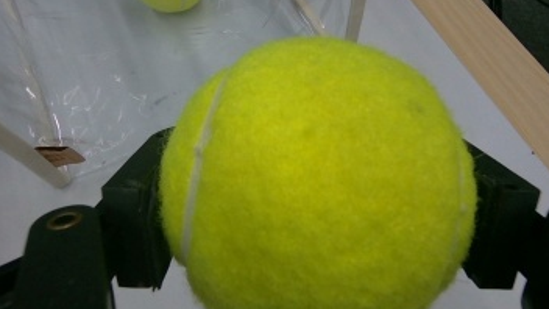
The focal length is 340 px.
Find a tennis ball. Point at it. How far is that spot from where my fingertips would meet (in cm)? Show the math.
Where the fingertips would meet: pixel (300, 147), depth ≈ 11.2 cm
Tennis ball: pixel (318, 175), depth ≈ 5.4 cm
Ahead = object depth − fingertip depth = 5.4 − 11.2 = -5.8 cm
Right of the fingertips ≈ -0.2 cm
Down from the fingertips ≈ 0.1 cm
Distance = √(ahead² + right² + down²) = √((-5.8)² + (-0.2)² + 0.1²) = 5.8 cm
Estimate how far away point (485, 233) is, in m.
0.072
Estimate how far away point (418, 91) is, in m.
0.065
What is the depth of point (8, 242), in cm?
22.7
